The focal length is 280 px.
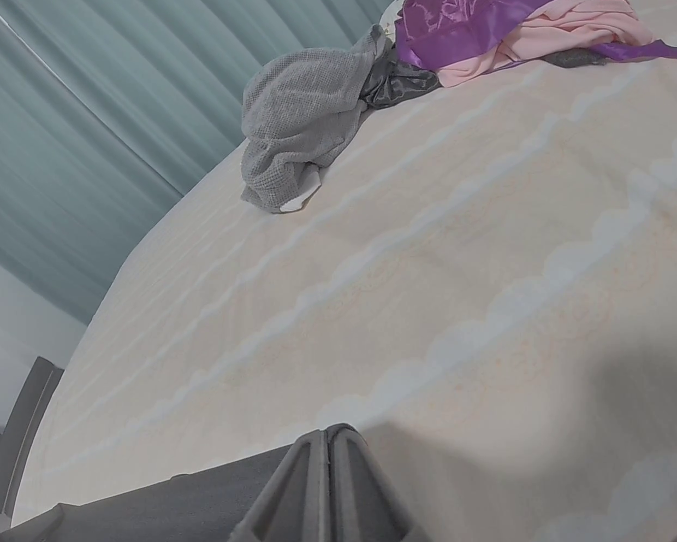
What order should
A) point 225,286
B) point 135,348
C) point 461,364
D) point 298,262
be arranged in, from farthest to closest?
1. point 135,348
2. point 225,286
3. point 298,262
4. point 461,364

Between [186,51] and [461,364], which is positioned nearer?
[461,364]

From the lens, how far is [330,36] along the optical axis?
1099 mm

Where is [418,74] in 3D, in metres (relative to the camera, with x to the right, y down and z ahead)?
(0.094, -0.226, 0.285)

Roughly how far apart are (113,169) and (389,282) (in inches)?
69.32

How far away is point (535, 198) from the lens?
121mm

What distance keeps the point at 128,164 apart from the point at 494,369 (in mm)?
1765

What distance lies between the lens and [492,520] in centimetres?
5.9

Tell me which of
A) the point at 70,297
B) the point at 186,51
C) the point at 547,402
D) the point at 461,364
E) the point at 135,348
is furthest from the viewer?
the point at 70,297

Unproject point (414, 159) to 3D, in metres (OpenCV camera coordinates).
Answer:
(0.057, -0.084, 0.205)

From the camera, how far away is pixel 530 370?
0.266ft

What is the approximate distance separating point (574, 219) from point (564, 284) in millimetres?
35

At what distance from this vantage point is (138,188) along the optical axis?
1340 millimetres

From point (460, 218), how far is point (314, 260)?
0.097 m

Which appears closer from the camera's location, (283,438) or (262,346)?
(283,438)

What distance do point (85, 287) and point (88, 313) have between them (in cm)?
32.2

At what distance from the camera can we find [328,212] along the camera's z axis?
22.6 centimetres

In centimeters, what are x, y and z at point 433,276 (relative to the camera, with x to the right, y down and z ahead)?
(4.4, 0.2, 12.9)

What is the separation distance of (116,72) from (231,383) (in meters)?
1.635

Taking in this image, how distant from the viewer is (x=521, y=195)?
12.7 cm

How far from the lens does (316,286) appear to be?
0.173m

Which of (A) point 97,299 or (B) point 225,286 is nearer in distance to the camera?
(B) point 225,286

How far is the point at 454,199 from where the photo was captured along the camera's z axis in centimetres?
15.3
